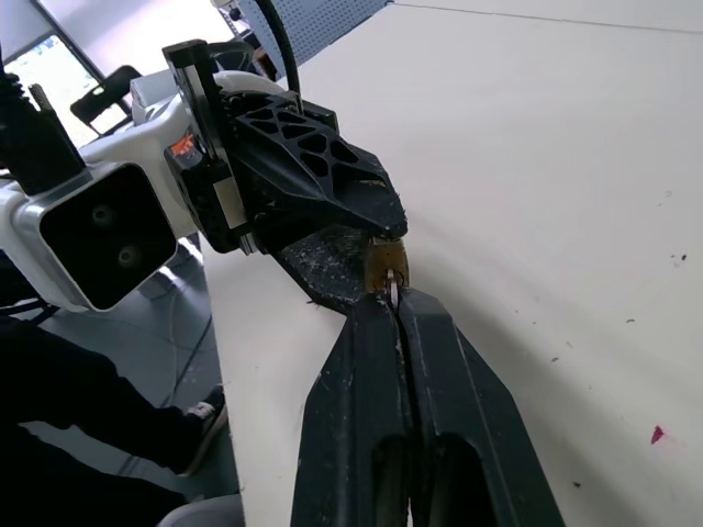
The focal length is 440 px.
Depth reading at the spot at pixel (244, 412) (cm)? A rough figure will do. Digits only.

25

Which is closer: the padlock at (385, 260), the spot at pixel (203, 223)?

padlock at (385, 260)

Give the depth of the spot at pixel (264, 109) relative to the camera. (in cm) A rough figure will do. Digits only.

14

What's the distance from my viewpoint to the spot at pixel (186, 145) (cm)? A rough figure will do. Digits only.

16

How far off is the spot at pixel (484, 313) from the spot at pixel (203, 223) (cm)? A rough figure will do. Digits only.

14

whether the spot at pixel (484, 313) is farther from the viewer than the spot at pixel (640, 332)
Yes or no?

Yes

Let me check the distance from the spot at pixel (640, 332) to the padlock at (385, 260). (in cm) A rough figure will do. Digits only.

13

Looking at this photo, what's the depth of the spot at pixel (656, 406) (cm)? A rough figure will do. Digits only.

16

